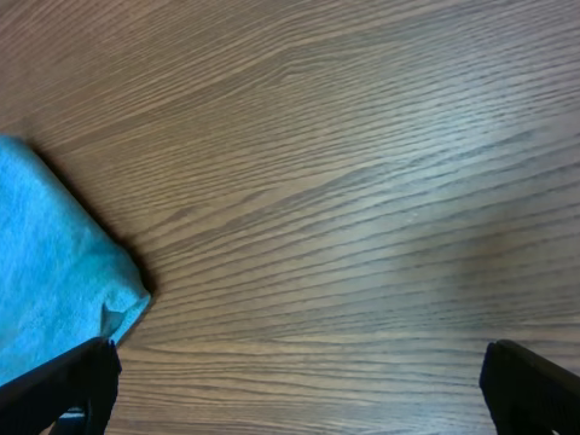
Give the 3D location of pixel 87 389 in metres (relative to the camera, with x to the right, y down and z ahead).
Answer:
(-0.042, 0.036, 0.083)

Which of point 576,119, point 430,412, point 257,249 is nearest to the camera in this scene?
point 576,119

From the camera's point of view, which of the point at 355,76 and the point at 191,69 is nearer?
the point at 355,76

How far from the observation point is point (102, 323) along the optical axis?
0.340 meters

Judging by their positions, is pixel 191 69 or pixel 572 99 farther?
pixel 191 69

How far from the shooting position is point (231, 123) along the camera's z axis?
323 mm

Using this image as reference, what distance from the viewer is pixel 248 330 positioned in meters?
0.329

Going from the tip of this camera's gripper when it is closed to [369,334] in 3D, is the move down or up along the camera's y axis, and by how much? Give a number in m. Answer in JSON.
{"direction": "down", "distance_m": 0.052}

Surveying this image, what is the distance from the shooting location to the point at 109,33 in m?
0.370

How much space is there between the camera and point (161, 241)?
359mm

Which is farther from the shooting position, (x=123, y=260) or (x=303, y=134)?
(x=123, y=260)

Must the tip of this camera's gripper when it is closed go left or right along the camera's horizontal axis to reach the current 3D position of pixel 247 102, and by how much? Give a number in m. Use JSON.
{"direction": "left", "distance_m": 0.037}

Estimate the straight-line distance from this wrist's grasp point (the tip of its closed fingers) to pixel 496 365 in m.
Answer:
0.045

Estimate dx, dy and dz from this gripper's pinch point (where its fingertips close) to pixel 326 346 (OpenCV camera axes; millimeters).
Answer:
(26, 65, 207)

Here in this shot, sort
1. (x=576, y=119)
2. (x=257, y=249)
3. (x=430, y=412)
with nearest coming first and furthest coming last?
(x=576, y=119) < (x=430, y=412) < (x=257, y=249)

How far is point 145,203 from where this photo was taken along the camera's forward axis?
365mm

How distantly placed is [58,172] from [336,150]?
29.8 cm

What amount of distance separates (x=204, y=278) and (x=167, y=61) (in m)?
0.193

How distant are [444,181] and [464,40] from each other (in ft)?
0.304

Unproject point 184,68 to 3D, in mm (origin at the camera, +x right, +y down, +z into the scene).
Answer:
(-91, -129, 338)

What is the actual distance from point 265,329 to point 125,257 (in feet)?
0.458

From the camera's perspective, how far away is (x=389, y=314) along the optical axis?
28.1cm

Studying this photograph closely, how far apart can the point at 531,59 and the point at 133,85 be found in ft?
1.049

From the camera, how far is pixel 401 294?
277 mm

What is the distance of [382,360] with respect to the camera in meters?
0.285

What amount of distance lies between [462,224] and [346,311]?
4.10 inches

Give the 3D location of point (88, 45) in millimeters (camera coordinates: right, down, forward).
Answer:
(-195, -167, 381)
